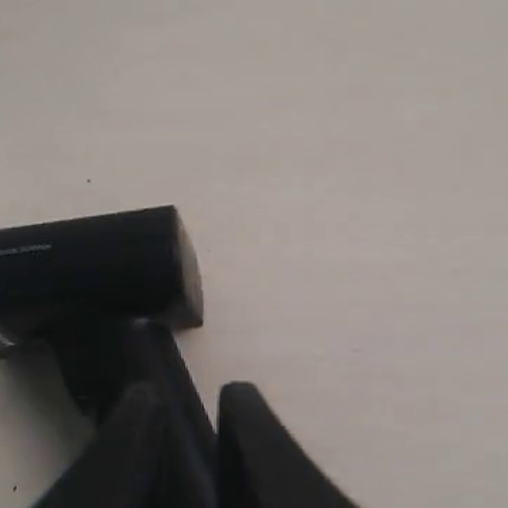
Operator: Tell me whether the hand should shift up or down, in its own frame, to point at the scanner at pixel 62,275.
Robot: down
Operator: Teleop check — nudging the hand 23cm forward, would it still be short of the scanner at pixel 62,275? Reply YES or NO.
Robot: NO
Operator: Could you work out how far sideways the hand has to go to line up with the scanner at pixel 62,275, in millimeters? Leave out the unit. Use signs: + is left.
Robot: 44
